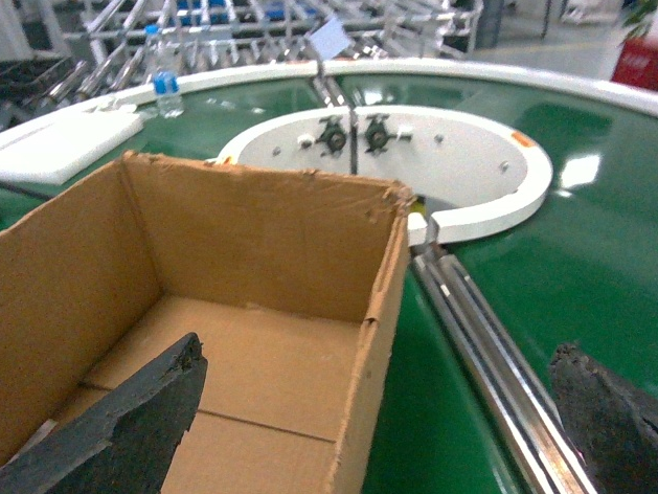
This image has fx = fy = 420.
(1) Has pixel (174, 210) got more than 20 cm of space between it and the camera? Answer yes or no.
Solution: yes
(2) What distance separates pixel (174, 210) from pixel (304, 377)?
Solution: 23.0 cm
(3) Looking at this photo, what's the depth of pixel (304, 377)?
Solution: 43.9 cm
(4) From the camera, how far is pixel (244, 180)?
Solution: 41.9 cm
